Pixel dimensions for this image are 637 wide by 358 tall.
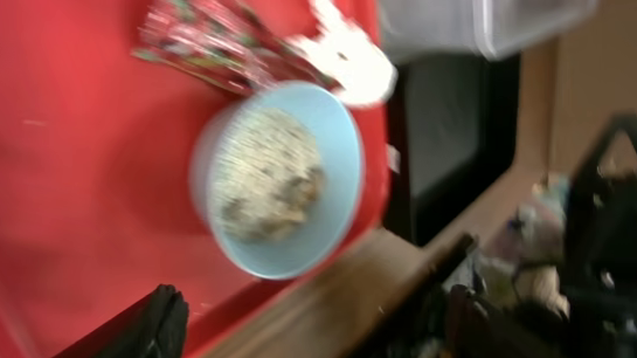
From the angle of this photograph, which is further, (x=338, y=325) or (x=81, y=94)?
(x=338, y=325)

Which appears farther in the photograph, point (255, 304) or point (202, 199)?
point (255, 304)

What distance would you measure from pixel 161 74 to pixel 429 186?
0.331 metres

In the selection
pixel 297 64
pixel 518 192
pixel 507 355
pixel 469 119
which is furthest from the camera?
pixel 518 192

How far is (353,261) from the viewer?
1.220 feet

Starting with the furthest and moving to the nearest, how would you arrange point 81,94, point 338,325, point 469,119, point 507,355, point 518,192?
1. point 518,192
2. point 469,119
3. point 338,325
4. point 81,94
5. point 507,355

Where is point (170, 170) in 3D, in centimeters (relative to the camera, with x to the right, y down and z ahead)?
(-8.6, -0.5, 21.9)

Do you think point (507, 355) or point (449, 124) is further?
point (449, 124)

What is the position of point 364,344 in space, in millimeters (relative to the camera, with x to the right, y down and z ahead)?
(48, 176, 407)

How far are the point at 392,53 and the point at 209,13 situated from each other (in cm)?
17.6

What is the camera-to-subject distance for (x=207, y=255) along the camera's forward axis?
24.8 centimetres

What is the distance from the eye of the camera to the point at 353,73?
0.279 meters

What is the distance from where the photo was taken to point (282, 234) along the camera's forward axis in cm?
26.7

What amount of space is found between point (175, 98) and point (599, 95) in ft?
2.546

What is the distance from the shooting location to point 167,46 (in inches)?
7.71

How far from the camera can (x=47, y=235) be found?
0.182 m

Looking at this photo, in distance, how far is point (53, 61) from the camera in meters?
0.170

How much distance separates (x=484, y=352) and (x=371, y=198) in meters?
0.277

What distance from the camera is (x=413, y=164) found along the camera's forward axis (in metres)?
0.413

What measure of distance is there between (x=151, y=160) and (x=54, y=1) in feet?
0.283

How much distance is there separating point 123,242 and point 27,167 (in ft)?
0.199

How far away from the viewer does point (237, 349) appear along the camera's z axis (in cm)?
28.8

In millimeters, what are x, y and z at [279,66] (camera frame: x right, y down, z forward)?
(-25, -74, 248)
